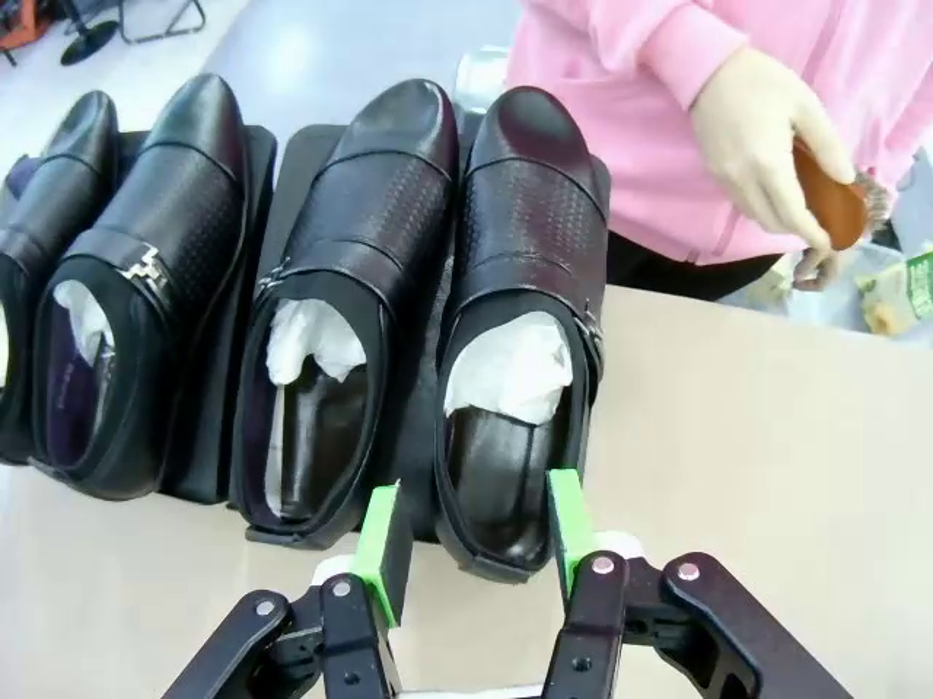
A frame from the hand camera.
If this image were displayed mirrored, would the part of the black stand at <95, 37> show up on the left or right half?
right

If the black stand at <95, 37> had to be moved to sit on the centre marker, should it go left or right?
right

